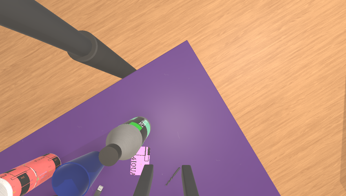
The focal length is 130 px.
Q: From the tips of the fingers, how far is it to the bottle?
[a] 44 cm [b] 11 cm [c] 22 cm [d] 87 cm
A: b
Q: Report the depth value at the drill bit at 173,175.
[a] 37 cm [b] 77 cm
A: a
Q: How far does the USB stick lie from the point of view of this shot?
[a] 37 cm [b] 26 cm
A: a
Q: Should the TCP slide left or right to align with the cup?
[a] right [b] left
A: b
